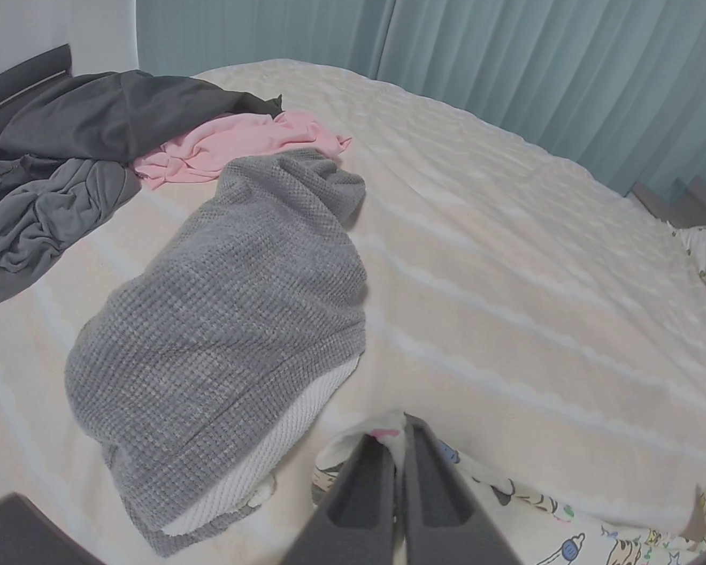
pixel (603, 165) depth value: 0.864 m.
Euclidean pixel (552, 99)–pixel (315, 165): 1.158 m.
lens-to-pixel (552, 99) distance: 0.798 m.
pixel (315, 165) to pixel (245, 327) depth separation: 0.142 m.
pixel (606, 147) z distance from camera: 0.809 m.
